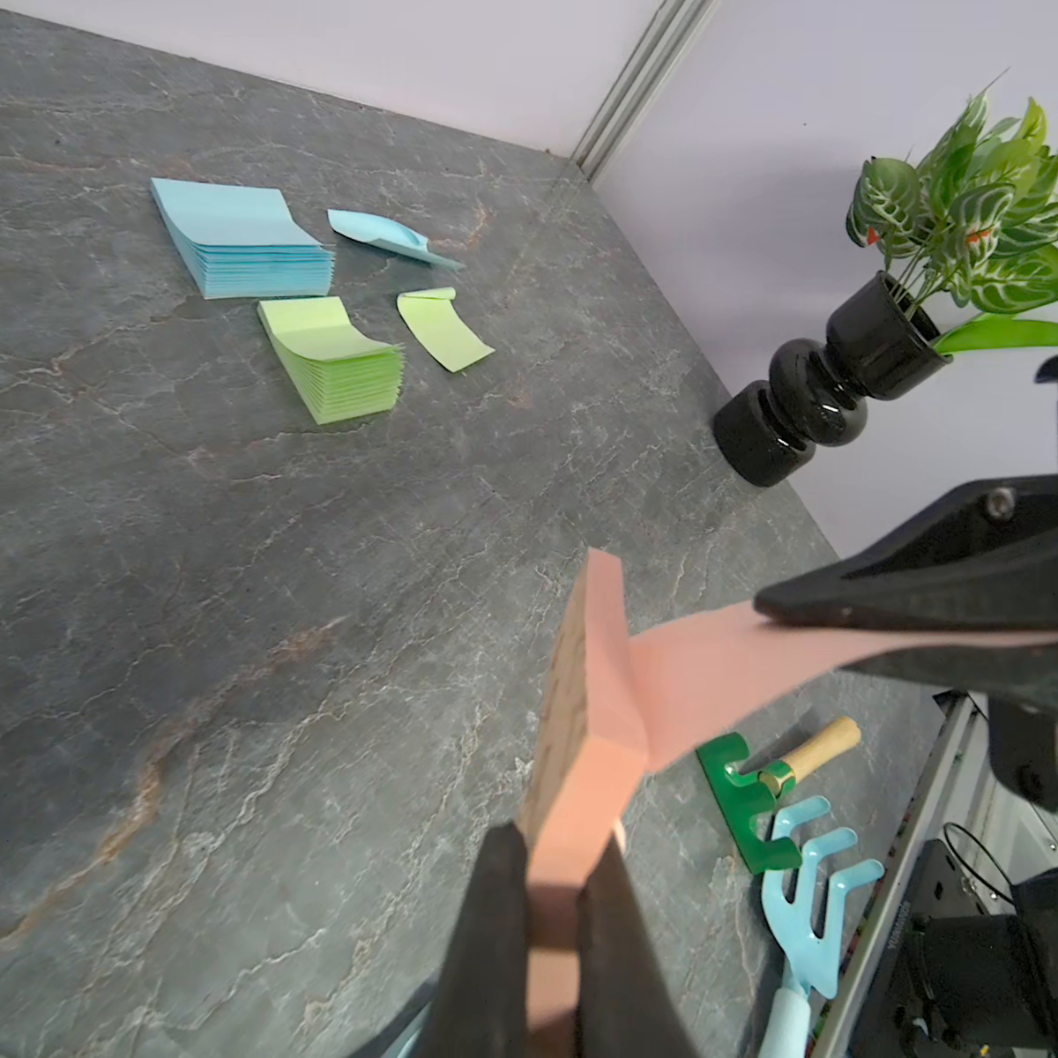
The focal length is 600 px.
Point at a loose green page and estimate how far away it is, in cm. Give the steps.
Pixel: (444, 329)
Opposite edges: (419, 291), (469, 366)
Apparent size = sqrt((469 - 419)^2 + (366 - 291)^2) = 90 px
Actual size ≈ 6.4 cm
Distance = focal length * actual size / apparent size = 600 * 6.4 / 90 = 42.7 cm
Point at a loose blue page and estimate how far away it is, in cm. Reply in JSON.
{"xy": [391, 236], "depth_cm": 43.1}
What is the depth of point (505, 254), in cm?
52.6
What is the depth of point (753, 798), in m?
0.341
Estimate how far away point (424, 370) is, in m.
0.400
